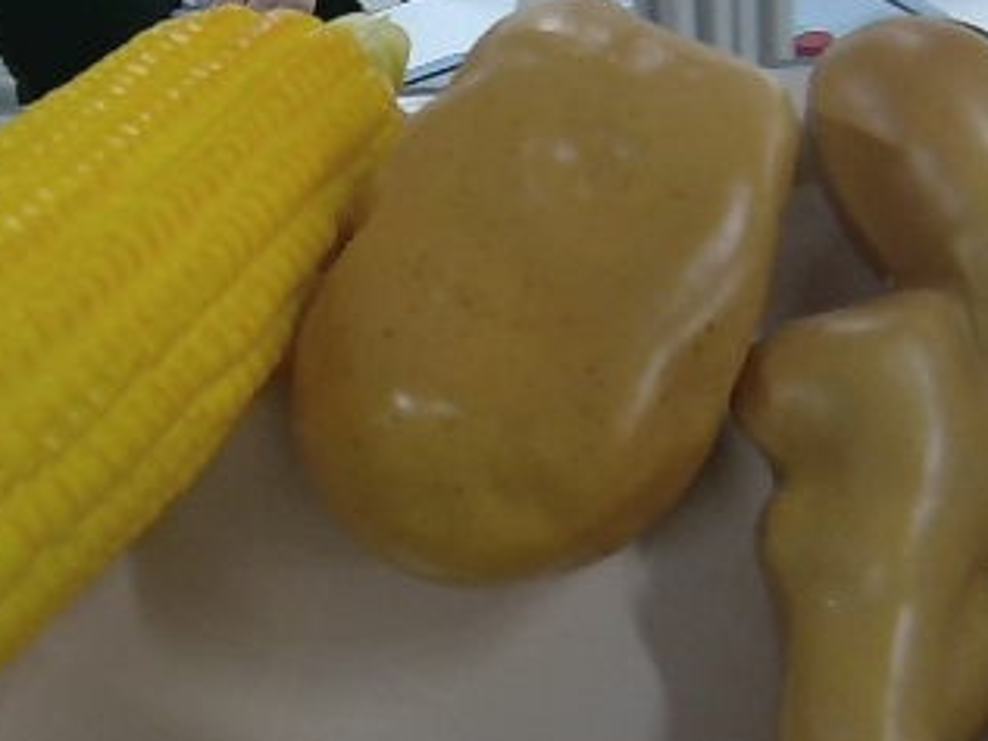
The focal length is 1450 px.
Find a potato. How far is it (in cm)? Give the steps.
Position in the image: (523, 345)
Opposite edges: (413, 571), (680, 37)
Span in the image = sqrt((680 - 413)^2 + (571 - 37)^2) = 597 px
Real span: about 8.0 cm
Distance from the camera = focal length * real span / span in the image = 1450 * 8.0 / 597 = 19.4 cm
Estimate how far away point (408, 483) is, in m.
0.188
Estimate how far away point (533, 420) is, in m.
0.184
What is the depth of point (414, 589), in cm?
21.2
